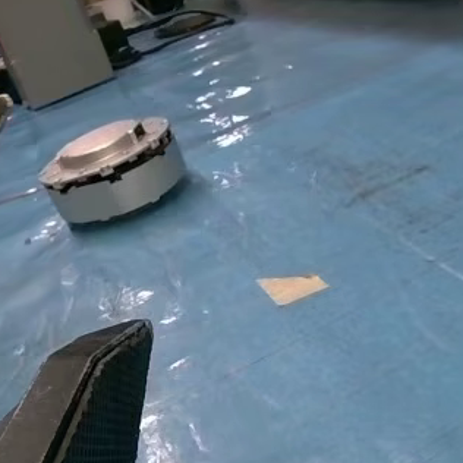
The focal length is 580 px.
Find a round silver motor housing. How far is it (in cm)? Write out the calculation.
Location: (119, 167)
Edges: (52, 197), (177, 143)
Apparent span = sqrt((177 - 52)^2 + (197 - 143)^2) = 136 px
True span: about 8.5 cm
Distance = focal length * true span / apparent span = 580 * 8.5 / 136 = 36.2 cm
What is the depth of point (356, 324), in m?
0.234
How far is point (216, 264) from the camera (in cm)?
30.2
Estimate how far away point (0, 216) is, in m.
0.453
